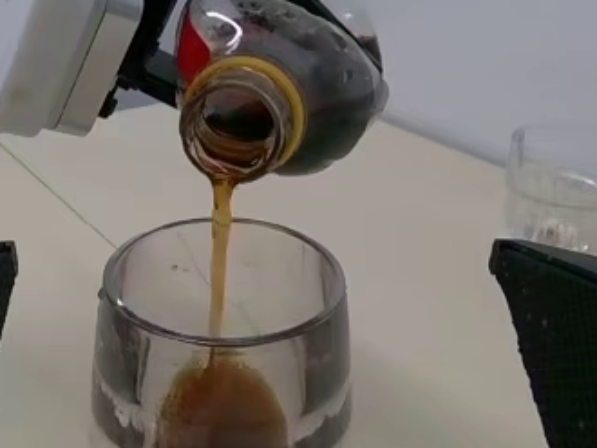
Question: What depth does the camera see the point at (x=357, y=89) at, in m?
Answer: About 0.18 m.

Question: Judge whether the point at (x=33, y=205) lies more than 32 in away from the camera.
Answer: No.

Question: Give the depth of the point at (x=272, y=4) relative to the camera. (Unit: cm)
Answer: About 18 cm.

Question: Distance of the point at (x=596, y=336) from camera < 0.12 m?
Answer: Yes.

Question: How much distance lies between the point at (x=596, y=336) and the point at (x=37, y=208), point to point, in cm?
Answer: About 55 cm.

